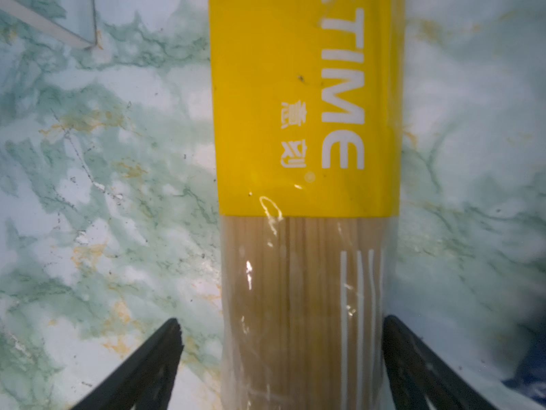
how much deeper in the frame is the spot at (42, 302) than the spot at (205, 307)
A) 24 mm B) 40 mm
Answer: B
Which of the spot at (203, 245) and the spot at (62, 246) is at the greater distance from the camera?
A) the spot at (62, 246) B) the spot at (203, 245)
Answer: A
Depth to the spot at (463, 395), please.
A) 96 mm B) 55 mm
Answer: B
